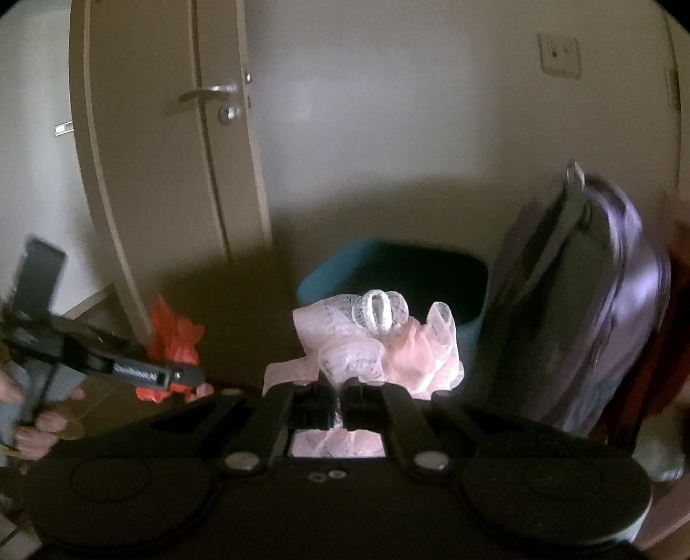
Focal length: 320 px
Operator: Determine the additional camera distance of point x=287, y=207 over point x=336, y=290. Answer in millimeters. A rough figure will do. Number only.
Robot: 342
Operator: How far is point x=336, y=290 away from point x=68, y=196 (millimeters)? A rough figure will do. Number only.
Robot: 1976
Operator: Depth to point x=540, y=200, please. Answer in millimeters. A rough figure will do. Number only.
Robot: 409
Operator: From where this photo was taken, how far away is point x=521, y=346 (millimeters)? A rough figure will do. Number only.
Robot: 423
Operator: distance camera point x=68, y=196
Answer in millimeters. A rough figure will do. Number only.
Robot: 1397
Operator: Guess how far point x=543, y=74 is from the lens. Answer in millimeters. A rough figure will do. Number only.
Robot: 406
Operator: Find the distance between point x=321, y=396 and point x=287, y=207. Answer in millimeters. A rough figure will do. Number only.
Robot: 779
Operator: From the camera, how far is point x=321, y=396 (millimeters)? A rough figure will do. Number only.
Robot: 103
